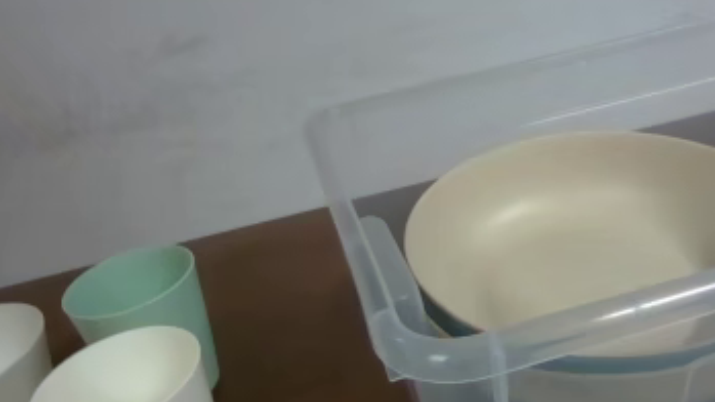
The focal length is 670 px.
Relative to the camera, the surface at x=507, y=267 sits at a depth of 15.9 in.
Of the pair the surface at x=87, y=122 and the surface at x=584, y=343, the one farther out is the surface at x=87, y=122.
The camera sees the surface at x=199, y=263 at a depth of 22.6 in.
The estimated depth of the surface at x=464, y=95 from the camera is 16.7 in.
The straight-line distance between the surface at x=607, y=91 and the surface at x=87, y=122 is 16.1 in.
